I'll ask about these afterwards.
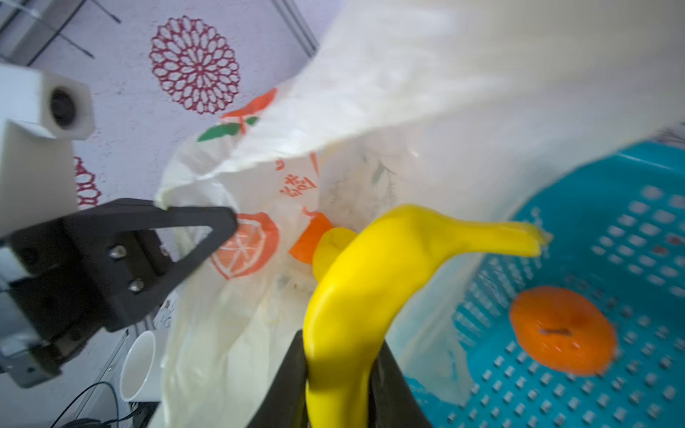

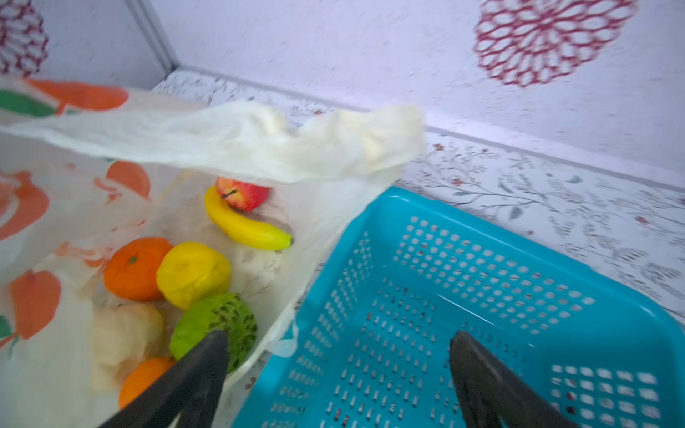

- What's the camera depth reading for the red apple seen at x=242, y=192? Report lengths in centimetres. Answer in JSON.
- {"estimate_cm": 32.1}
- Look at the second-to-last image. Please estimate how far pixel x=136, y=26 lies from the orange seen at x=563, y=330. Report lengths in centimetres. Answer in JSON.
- {"estimate_cm": 68.6}
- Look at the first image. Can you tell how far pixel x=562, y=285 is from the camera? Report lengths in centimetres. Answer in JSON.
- {"estimate_cm": 20.4}
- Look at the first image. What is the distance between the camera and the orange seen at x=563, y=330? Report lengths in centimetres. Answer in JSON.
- {"estimate_cm": 16.2}
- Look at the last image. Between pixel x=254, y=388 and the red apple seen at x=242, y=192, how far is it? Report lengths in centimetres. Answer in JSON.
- {"estimate_cm": 22.0}
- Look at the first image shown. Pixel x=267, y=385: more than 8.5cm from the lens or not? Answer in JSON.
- {"estimate": true}
